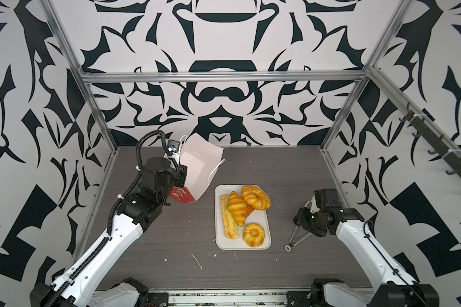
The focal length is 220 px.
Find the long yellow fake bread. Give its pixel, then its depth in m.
(231, 231), 0.888 m
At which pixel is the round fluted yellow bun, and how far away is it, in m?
(253, 234), 0.893 m
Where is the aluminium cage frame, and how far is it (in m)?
(90, 215), 1.029 m
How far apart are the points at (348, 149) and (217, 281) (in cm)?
85.8
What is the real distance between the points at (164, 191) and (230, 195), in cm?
43.3
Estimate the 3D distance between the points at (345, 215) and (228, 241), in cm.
43.9
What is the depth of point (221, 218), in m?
0.941
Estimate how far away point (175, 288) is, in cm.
78.8
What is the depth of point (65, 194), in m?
0.878
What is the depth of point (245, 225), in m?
0.903
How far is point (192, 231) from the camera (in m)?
0.925
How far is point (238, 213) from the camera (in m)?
0.895
